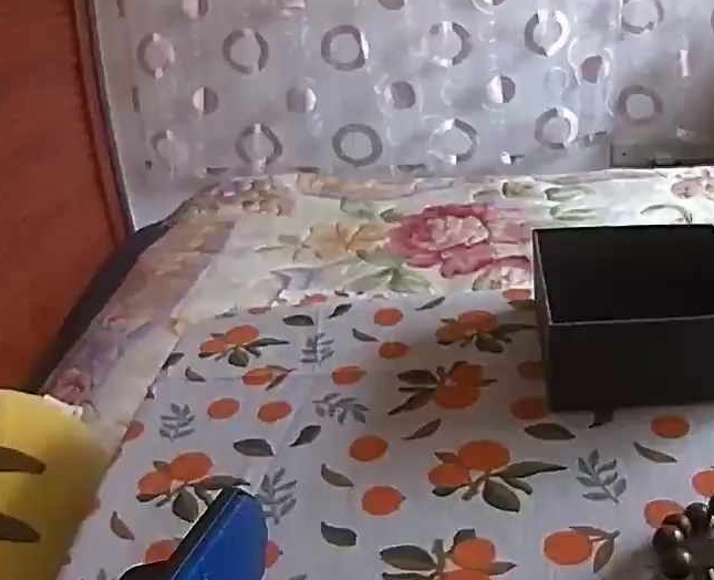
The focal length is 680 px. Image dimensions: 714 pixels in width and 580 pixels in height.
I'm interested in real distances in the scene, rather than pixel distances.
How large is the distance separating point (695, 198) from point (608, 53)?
3.061 ft

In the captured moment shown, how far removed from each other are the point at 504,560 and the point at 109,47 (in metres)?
2.279

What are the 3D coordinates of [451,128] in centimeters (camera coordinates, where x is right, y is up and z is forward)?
(29.2, 52.2, 215.6)

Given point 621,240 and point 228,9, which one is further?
point 228,9

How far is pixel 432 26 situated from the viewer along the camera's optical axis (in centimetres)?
201.4

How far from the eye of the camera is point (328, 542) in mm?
305

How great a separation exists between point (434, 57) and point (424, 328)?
177.8 cm

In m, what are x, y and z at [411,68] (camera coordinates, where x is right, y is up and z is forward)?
(0.150, 0.700, 2.083)

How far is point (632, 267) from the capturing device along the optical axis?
0.433 metres

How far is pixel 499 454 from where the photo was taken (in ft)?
1.115

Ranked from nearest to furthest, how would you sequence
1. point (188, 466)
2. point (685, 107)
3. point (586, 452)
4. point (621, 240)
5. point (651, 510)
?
point (651, 510)
point (586, 452)
point (188, 466)
point (621, 240)
point (685, 107)

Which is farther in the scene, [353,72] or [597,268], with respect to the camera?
[353,72]

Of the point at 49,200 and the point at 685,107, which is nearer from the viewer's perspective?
the point at 49,200

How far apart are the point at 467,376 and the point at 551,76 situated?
187.7cm

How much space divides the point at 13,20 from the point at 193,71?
1215 millimetres

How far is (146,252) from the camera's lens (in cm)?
125.3

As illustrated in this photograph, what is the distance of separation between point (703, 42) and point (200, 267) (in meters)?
1.722

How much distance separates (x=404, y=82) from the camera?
2.104 metres

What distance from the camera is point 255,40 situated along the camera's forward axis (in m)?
2.090

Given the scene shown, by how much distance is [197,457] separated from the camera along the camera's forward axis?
14.80 inches

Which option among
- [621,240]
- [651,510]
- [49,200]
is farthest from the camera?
[49,200]

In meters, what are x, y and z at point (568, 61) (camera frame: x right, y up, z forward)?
(0.646, 0.737, 2.015)

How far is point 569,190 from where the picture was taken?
1356 mm
